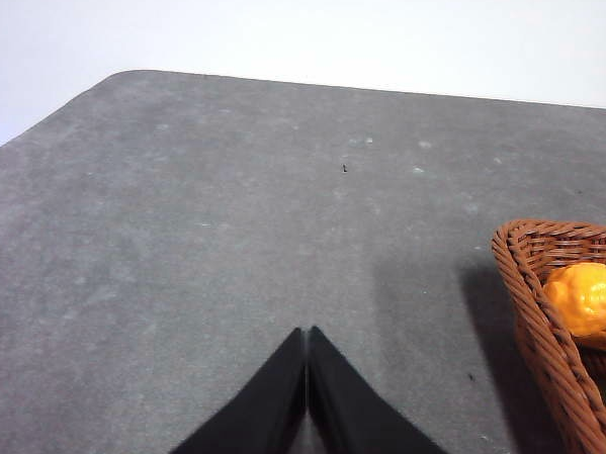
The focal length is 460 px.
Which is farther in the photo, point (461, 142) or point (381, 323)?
point (461, 142)

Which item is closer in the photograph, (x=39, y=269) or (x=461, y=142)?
(x=39, y=269)

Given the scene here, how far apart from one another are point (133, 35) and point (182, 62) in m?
0.08

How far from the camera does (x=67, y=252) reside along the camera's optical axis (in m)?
0.34

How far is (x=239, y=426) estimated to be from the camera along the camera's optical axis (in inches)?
3.09

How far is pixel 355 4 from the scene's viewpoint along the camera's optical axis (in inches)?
26.09

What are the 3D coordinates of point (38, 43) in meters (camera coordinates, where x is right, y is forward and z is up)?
(-0.408, 0.723, 0.284)

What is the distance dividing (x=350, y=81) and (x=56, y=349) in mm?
588

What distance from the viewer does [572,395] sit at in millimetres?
180

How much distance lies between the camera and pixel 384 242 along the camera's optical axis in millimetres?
379

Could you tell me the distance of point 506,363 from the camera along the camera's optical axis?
27.8 centimetres

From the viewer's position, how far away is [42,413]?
23.3cm

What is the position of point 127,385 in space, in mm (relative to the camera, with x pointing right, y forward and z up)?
(-94, 250, -85)

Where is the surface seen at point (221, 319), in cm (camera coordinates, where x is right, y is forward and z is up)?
(-5.2, 29.4, -5.9)

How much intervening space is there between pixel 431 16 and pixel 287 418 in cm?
69.8

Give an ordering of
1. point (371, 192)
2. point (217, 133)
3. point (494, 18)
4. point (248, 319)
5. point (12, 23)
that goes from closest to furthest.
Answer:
point (248, 319)
point (371, 192)
point (217, 133)
point (494, 18)
point (12, 23)

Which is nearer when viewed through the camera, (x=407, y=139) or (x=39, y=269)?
(x=39, y=269)

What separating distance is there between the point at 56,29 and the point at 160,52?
159 millimetres

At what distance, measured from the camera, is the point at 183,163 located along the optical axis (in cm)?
47.2

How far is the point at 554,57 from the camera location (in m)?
0.69

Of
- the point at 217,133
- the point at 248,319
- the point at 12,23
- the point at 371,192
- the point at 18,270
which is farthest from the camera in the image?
the point at 12,23

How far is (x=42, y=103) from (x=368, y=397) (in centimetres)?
85.0

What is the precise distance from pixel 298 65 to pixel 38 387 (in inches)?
23.37
